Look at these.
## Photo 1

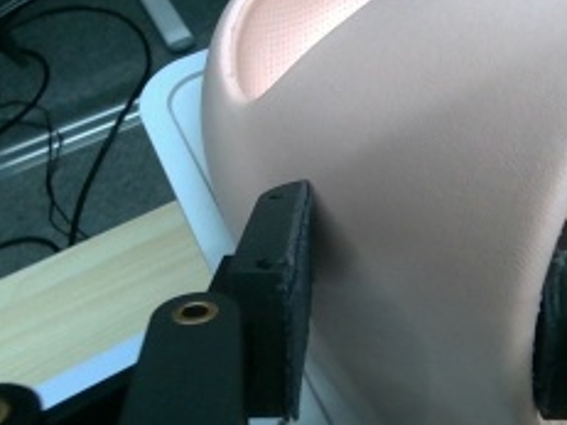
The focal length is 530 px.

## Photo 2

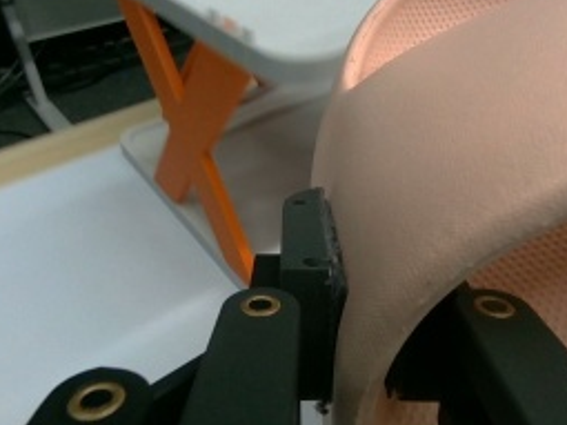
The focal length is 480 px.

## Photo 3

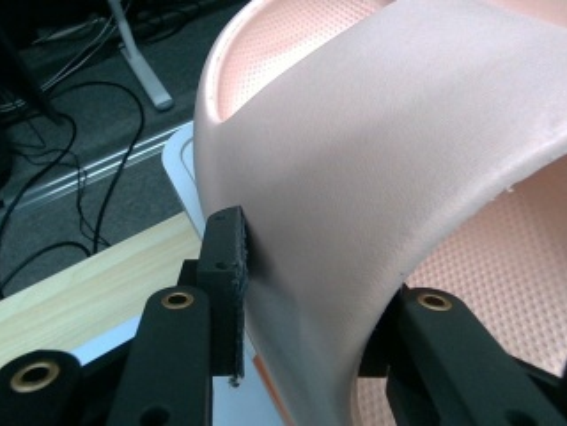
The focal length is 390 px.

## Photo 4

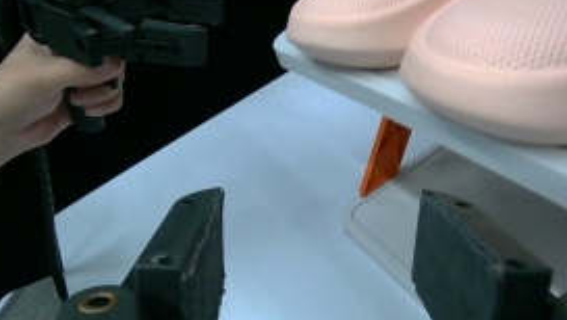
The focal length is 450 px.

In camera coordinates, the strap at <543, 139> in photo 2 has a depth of 6.1 cm.
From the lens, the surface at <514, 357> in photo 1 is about 6.5 cm away.
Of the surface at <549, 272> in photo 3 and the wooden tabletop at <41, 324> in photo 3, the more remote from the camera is the wooden tabletop at <41, 324> in photo 3.
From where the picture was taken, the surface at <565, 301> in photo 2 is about 15.9 cm away.
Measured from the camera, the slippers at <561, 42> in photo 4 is 13.3 cm away.
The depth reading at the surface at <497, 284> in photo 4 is 7.0 cm.
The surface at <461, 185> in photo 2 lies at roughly 6.6 cm from the camera.
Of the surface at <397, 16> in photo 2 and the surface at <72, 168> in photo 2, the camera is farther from the surface at <72, 168> in photo 2.
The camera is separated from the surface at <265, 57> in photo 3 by 17.3 cm.
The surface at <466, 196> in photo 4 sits 35.6 cm from the camera.
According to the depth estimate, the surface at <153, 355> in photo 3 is 5.5 cm from the camera.
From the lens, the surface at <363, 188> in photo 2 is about 8.4 cm away.
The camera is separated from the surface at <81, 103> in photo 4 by 34.7 cm.
